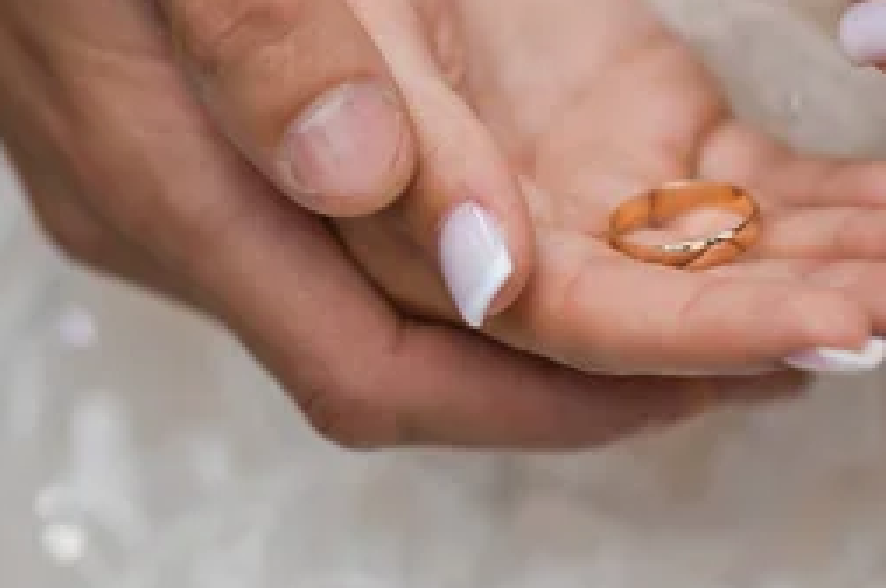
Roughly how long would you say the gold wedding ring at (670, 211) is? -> 21 mm
